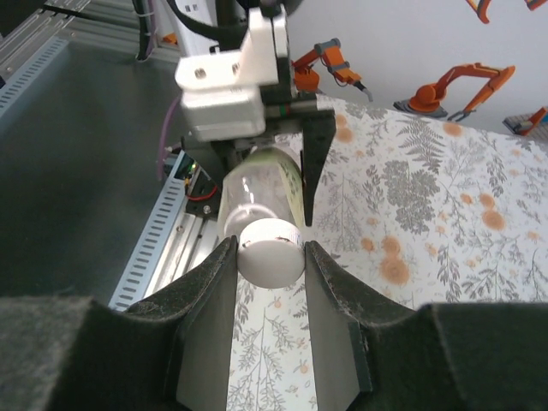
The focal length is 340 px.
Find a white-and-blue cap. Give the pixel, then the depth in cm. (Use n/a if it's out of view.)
n/a

Find the white cap. Give the pixel, then the depth in cm. (Use n/a if it's out of view.)
column 271, row 250, 13.5 cm

Work out whether the point at column 167, row 318 or the point at column 457, row 128 is the more distant one.
the point at column 457, row 128

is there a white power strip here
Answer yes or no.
no

